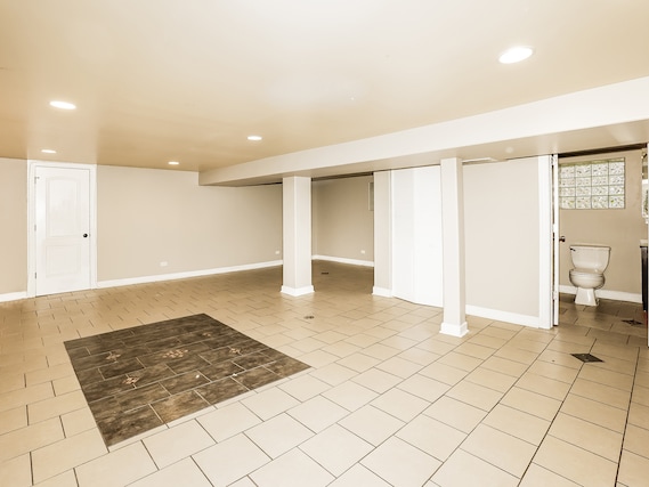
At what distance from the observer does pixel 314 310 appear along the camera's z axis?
5092mm

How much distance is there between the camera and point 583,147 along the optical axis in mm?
3562

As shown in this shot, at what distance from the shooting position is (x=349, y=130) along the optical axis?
3759 mm

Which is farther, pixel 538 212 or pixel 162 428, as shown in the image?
pixel 538 212

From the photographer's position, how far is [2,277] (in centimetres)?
560

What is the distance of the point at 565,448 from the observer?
2087 millimetres

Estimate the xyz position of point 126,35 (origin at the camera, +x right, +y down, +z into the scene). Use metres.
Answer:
(-1.05, -1.09, 1.79)

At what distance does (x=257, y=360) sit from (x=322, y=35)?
2.81 metres

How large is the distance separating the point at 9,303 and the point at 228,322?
3.88 m

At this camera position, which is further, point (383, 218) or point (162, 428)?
point (383, 218)

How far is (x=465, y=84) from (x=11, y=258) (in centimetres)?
716

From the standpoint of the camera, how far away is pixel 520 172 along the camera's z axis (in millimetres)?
4321

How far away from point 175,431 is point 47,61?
8.11ft

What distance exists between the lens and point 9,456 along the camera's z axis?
6.56 feet

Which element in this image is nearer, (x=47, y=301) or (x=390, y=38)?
(x=390, y=38)

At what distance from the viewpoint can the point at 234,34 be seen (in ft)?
5.88

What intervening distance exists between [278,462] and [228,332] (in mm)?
2423

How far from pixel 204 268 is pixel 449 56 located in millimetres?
7144

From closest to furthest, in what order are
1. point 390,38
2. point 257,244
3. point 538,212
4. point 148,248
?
point 390,38
point 538,212
point 148,248
point 257,244

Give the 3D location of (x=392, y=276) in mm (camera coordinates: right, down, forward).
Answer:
(1169, 568, 5894)

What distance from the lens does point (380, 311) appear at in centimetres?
503

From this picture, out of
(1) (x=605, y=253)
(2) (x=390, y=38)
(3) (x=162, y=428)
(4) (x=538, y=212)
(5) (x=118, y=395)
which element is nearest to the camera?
(2) (x=390, y=38)

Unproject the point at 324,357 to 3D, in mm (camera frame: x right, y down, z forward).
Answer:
(-3, 1140, 3424)
